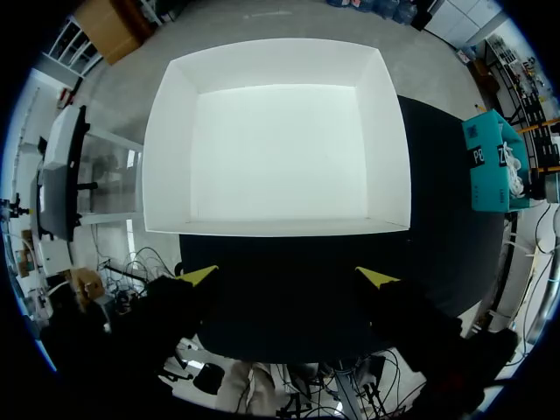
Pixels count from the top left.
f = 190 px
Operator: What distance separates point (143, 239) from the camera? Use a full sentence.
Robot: Point (143, 239) lies at roughly 116.1 cm from the camera.
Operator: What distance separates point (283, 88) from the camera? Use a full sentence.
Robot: Point (283, 88) lies at roughly 34.5 cm from the camera.
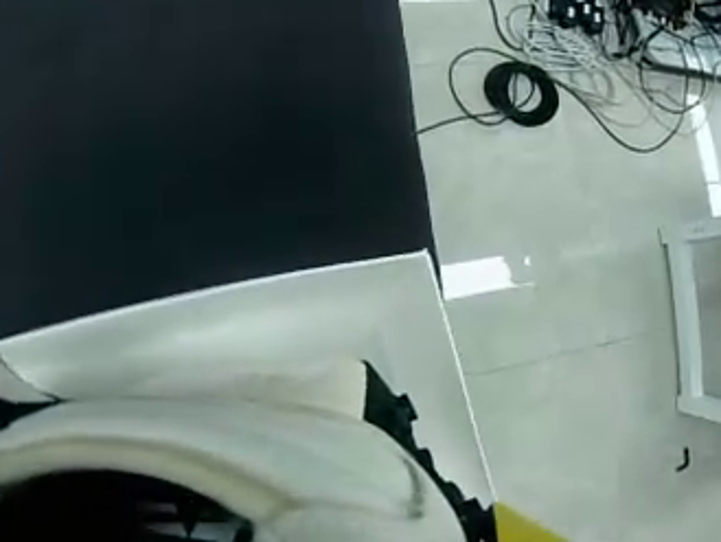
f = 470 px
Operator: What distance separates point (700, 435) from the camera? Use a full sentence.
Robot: Point (700, 435) lies at roughly 109.5 cm from the camera.
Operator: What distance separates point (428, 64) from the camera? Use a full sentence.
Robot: Point (428, 64) lies at roughly 112.5 cm from the camera.
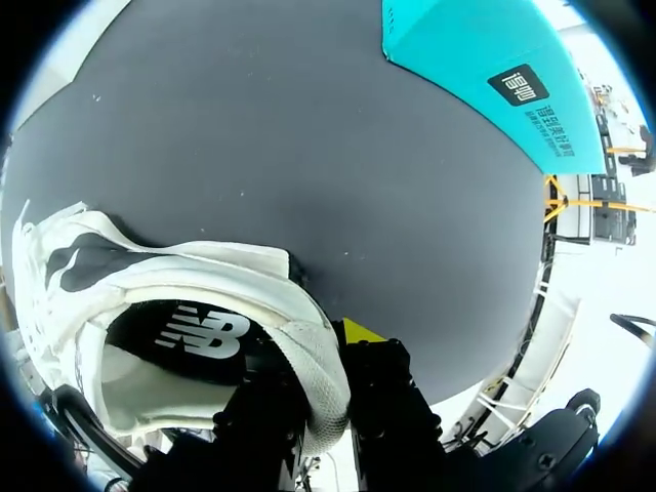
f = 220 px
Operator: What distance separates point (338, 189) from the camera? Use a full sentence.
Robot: Point (338, 189) lies at roughly 15.4 cm from the camera.
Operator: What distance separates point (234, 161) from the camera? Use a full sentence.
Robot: Point (234, 161) lies at roughly 13.3 cm from the camera.
